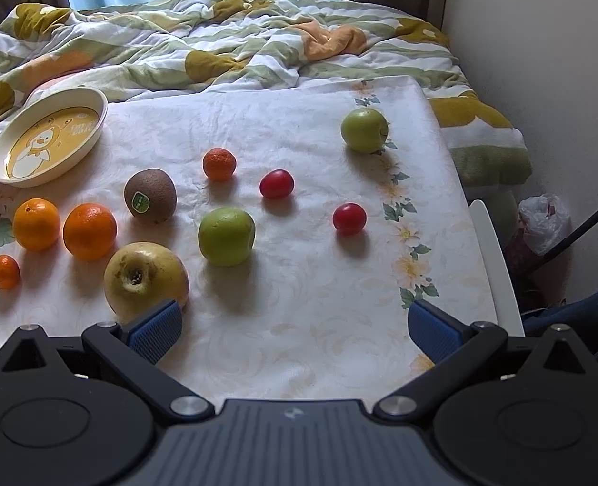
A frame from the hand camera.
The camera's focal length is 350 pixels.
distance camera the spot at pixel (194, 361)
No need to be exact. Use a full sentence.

In this image, the depth of the spot at pixel (194, 361) is roughly 268 mm.

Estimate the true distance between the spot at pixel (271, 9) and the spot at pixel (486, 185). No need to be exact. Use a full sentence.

The straight-line distance between the spot at pixel (271, 9) and the spot at pixel (486, 185) is 893 mm.

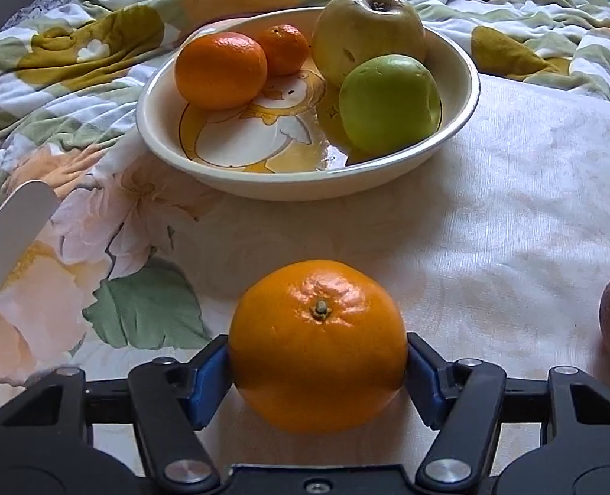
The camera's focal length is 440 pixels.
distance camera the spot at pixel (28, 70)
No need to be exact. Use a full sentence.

In this image, the depth of the spot at pixel (28, 70) is roughly 685 mm.

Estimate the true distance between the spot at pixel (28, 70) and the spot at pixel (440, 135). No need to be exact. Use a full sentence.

The straight-line distance between the spot at pixel (28, 70) and the spot at pixel (440, 135) is 837 mm.

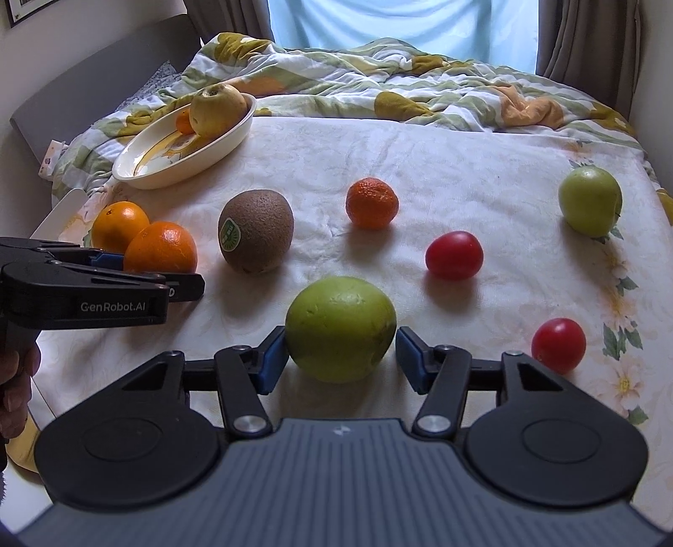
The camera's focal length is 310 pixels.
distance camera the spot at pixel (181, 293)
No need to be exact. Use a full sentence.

In this image, the depth of the spot at pixel (181, 293) is roughly 177 mm.

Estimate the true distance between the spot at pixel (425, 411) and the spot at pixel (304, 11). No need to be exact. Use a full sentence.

The straight-line distance between the spot at pixel (425, 411) and the spot at pixel (304, 11) is 1738 mm.

